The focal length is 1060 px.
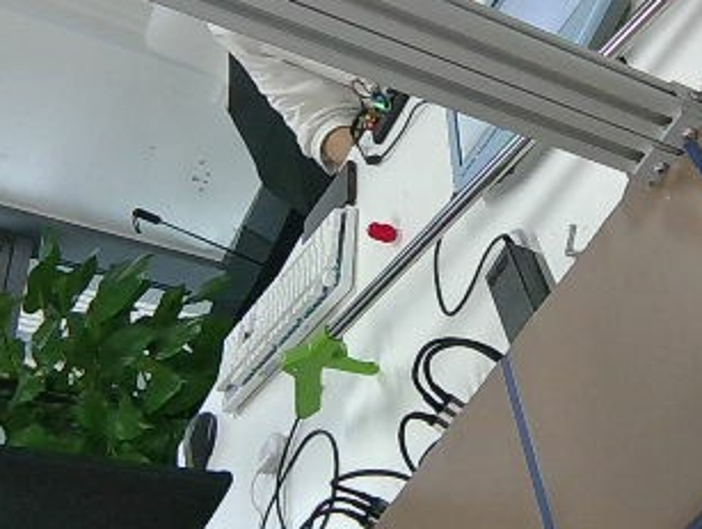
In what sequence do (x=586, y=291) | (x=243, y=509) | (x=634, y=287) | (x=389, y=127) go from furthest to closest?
(x=243, y=509)
(x=389, y=127)
(x=586, y=291)
(x=634, y=287)

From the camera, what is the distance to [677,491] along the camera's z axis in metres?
0.615

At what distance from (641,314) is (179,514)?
68.0cm

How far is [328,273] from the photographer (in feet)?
4.536

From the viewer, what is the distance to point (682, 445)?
0.620 meters

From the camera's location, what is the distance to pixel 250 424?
160.6 cm

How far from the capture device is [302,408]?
4.093 ft

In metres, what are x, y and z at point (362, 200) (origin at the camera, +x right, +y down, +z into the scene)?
(0.015, -0.085, 1.420)

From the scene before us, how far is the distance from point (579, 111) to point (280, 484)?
894mm

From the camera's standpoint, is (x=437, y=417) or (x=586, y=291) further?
(x=437, y=417)

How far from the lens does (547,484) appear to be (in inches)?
29.24

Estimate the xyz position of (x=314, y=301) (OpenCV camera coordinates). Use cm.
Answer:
(-4.7, 4.7, 141.0)

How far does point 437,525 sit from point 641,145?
36.9cm

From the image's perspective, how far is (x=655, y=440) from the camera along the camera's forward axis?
0.645 meters

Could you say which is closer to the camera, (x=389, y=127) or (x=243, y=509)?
(x=389, y=127)

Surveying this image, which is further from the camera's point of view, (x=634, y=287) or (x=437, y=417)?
(x=437, y=417)

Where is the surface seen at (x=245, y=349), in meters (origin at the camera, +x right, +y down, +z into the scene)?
(-0.154, 0.125, 1.620)

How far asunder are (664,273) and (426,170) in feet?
1.942

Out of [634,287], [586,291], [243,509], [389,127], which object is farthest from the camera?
[243,509]

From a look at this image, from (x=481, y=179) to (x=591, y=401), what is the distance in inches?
13.13

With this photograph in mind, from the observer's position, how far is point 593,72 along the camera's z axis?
0.628 meters

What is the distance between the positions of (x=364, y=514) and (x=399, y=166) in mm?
454

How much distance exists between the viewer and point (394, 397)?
117.8cm
